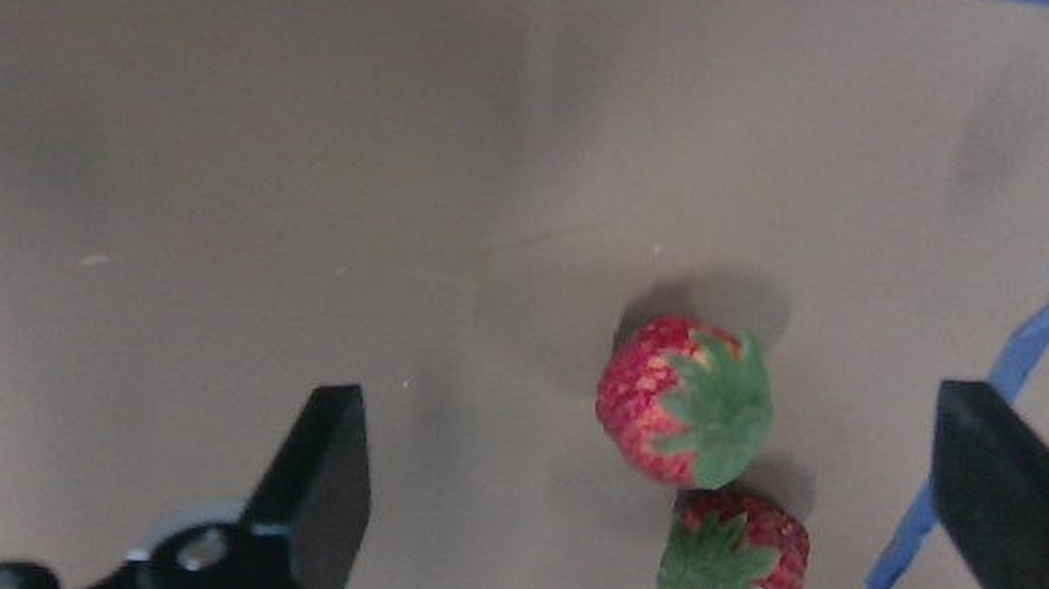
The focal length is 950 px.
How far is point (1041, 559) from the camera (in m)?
0.110
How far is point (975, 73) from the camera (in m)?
0.162
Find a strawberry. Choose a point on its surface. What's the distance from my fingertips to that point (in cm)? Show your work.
Where the fingertips would meet: pixel (646, 409), depth ≈ 15.9 cm
Strawberry: pixel (681, 403), depth ≈ 16.7 cm
Forward = object depth - fingertip depth = 16.7 - 15.9 = 0.8 cm
Right of the fingertips ≈ 0.7 cm
Down from the fingertips ≈ 0.1 cm
Distance = √(forward² + right² + down²) = √(0.8² + 0.7² + 0.1²) = 1.1 cm
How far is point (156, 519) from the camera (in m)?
0.210
